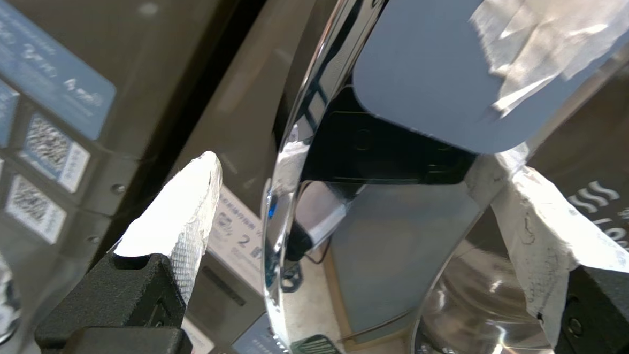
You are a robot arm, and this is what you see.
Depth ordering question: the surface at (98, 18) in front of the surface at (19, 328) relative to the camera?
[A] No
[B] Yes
B

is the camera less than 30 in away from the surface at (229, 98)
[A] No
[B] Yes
B

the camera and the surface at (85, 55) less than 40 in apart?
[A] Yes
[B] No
A

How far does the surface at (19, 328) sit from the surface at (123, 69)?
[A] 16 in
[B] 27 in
B

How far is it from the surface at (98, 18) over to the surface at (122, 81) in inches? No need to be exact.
3 in.

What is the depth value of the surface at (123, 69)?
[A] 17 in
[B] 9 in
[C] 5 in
A

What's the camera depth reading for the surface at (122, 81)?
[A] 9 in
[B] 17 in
B

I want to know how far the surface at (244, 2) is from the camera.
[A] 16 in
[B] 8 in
A

